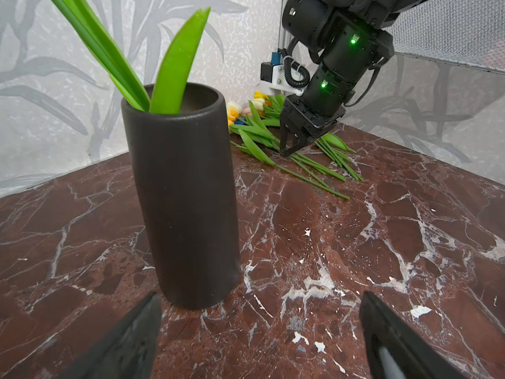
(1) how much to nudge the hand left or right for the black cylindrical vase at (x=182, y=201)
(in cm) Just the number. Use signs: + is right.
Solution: -5.7
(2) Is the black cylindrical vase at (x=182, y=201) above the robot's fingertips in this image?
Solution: Yes
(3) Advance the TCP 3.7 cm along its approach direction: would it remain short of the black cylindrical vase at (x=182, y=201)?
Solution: Yes
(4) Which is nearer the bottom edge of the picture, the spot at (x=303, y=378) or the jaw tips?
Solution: The spot at (x=303, y=378)
